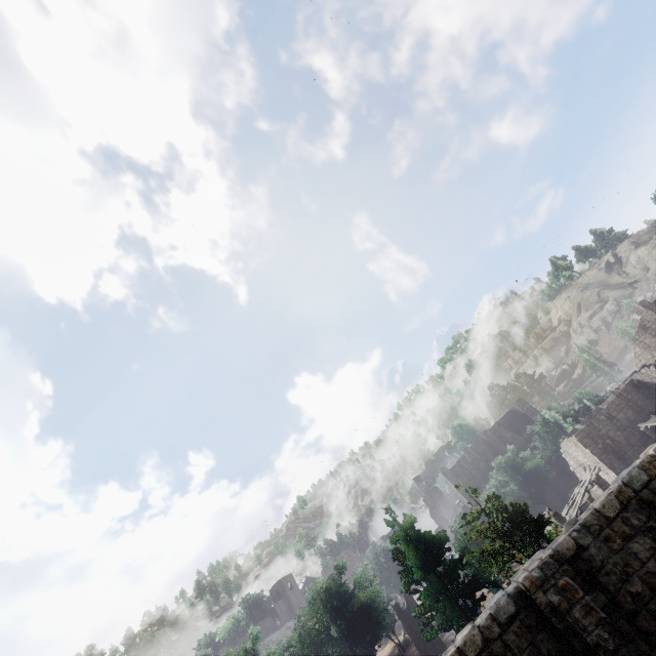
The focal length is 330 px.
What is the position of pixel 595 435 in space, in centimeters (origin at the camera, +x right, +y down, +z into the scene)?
(2653, 1064, 3259)

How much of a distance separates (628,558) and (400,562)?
1850 centimetres

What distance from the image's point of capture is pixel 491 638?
824 cm

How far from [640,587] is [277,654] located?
112 feet

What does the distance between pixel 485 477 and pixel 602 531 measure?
50376mm

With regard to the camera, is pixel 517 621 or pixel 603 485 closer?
pixel 517 621

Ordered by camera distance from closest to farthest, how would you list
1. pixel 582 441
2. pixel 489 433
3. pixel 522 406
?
1. pixel 582 441
2. pixel 489 433
3. pixel 522 406

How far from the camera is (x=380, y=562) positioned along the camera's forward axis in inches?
2398

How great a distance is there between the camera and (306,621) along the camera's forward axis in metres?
33.9

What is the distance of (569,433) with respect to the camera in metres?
41.9

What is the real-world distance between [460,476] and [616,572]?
50423mm

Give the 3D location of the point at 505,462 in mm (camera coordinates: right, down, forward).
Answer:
(24534, 18595, 45250)

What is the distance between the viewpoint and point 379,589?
3472 centimetres

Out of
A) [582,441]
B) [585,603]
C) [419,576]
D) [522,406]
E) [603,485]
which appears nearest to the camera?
[585,603]

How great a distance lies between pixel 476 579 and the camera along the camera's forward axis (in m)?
20.6

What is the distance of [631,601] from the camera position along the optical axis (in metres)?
8.02

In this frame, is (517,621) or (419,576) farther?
(419,576)

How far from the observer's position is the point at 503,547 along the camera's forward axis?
1496 centimetres

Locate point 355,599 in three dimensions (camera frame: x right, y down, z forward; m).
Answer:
(2.86, 28.54, 34.53)

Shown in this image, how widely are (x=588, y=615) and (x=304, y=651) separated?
1437 inches

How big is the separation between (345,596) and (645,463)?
36006 millimetres

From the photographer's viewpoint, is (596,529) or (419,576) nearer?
(596,529)

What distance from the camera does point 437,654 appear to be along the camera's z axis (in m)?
36.2
